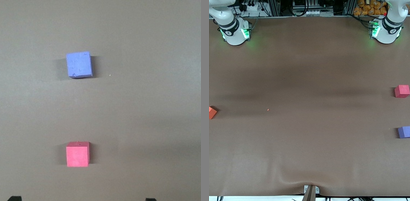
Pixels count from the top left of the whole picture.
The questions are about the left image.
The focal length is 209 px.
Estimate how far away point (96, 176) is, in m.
0.65
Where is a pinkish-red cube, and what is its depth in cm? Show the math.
Location: (78, 153)
Edges: (66, 154), (89, 154)
Span in the image = 89 − 66 = 23 px
Physical span ≈ 6.5 cm
Distance from the camera = focal length × physical span / span in the image = 209 × 6.5 / 23 = 59.1 cm
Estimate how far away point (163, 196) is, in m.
0.65
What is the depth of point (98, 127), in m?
0.62
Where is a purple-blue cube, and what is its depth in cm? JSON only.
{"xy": [79, 65], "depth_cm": 53.9}
